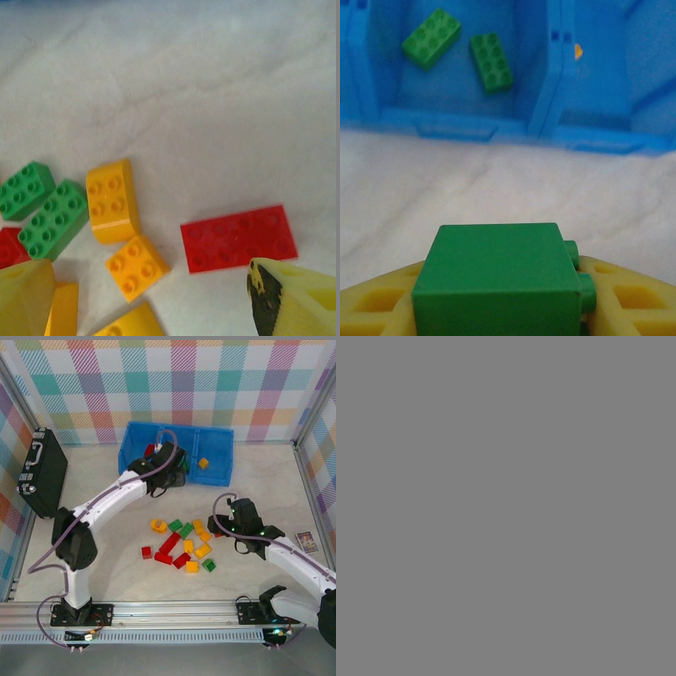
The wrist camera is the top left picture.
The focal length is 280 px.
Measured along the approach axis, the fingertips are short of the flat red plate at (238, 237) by 61 millimetres.
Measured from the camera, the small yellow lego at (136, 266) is 183 millimetres away.
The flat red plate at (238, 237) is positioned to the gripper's right.
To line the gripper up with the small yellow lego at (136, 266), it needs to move 8 millimetres to the left.
